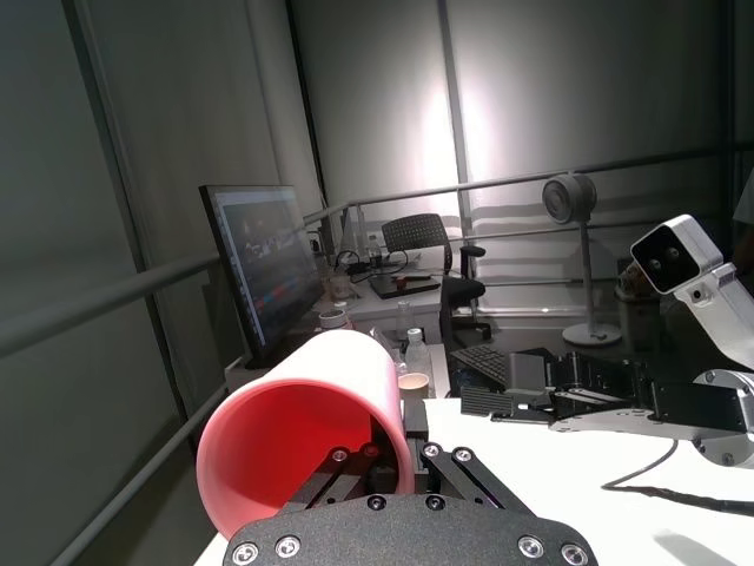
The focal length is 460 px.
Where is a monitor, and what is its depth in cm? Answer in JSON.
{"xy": [262, 267], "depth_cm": 105.8}
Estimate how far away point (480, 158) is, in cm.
281.9
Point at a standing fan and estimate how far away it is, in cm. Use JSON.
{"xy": [571, 199], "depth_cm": 233.0}
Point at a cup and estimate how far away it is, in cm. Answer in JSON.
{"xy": [293, 435], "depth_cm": 19.8}
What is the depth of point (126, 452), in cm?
107.8
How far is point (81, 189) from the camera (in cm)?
104.3
